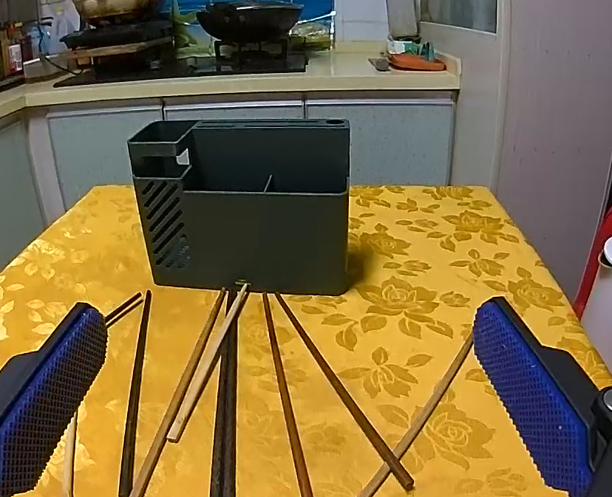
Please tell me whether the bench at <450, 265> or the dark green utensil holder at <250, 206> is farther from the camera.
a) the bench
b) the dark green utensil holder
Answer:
a)
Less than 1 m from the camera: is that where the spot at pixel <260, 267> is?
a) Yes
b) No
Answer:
a)
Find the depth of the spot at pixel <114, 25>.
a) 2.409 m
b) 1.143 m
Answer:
b)
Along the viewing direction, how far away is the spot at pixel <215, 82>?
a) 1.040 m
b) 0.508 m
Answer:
a)
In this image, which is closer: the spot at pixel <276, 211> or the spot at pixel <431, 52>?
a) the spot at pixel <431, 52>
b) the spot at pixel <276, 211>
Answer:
b)
